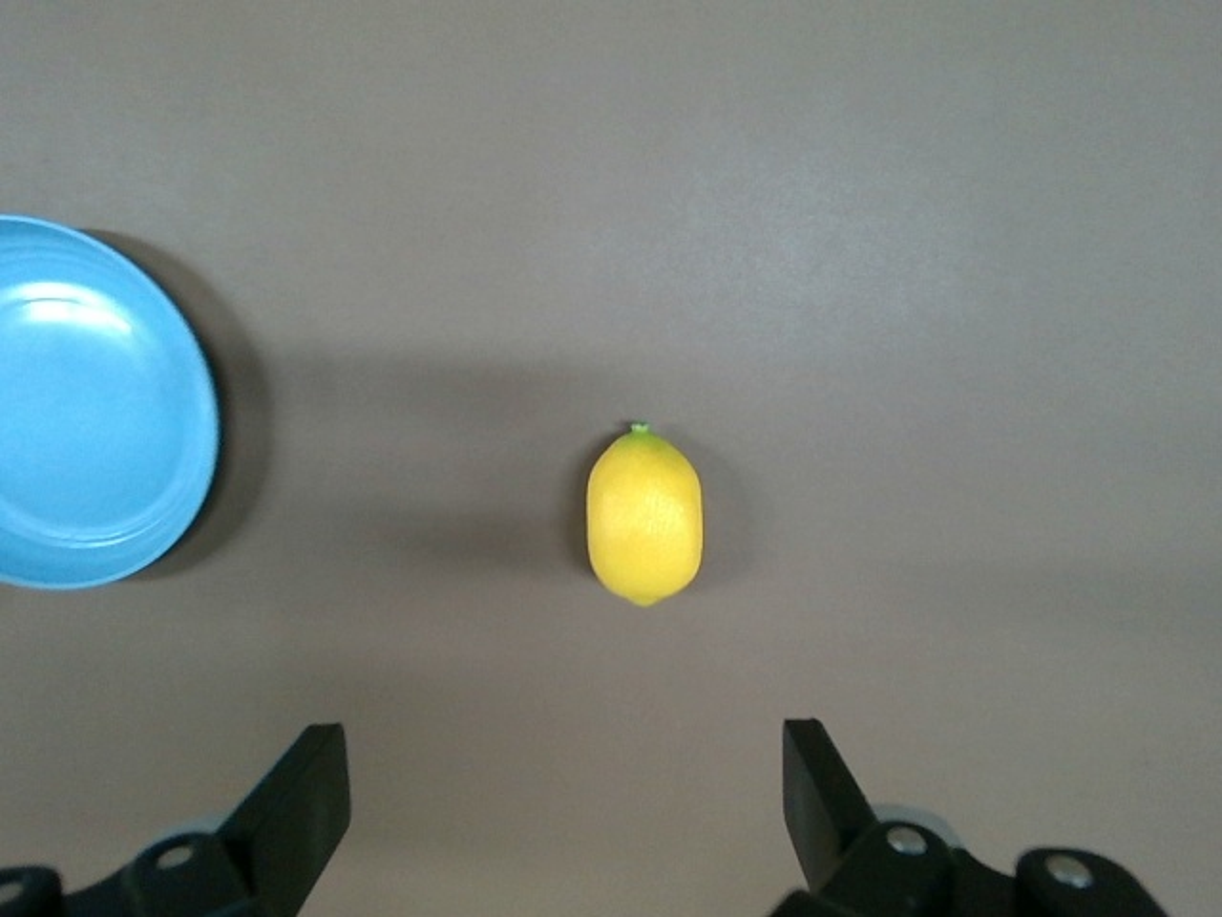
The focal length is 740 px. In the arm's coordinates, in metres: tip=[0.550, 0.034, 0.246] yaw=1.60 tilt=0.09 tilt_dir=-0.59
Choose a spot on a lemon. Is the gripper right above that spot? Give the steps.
Lemon: at (642, 495)
Spot straight below the gripper: (609, 508)
Error right in the picture ≈ 0.016 m
Error up in the picture ≈ 0.007 m
Picture right, in the arm's axes = (cos(yaw), sin(yaw)) = (cos(1.60), sin(1.60)) = (-0.029, 1.000)
Picture up, in the arm's axes = (-sin(yaw), cos(yaw)) = (-1.000, -0.029)
Move = error right × picture right + error up × picture up = 0.016 × (-0.029, 1.000) + 0.007 × (-1.000, -0.029) = (-0.007, 0.016) m
Goal = tip + move = (0.550, 0.034) + (-0.007, 0.016) = (0.543, 0.050) m
Distance to move = √((-0.007)² + 0.016²) = 0.017 m
Lined up (within 0.02 m)? 0.017 < 0.02, so yes
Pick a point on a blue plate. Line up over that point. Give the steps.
Blue plate: at (107, 396)
Spot straight below the gripper: (609, 508)
Error right in the picture ≈ -0.278 m
Error up in the picture ≈ 0.053 m
Picture right, in the arm's axes = (cos(yaw), sin(yaw)) = (cos(1.60), sin(1.60)) = (-0.029, 1.000)
Picture up, in the arm's axes = (-sin(yaw), cos(yaw)) = (-1.000, -0.029)
Move = error right × picture right + error up × picture up = -0.278 × (-0.029, 1.000) + 0.053 × (-1.000, -0.029) = (-0.045, -0.280) m
Goal = tip + move = (0.550, 0.034) + (-0.045, -0.280) = (0.505, -0.246) m
Distance to move = √((-0.045)² + (-0.280)²) = 0.284 m
Lined up to begin with (within 0.02 m)? 0.284 ≥ 0.02, so no
